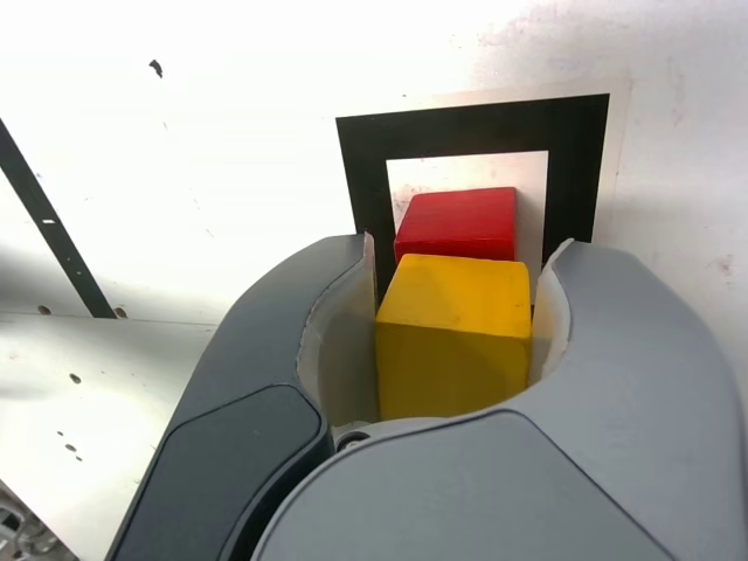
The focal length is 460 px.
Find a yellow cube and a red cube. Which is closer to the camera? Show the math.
Yellow cube: pixel (455, 333), depth ≈ 11.5 cm
Red cube: pixel (458, 223), depth ≈ 16.1 cm
Compare the depths: 11.5 < 16.1
Closer: yellow cube
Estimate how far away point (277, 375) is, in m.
0.078
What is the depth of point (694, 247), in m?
0.172
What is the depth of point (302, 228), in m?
0.213
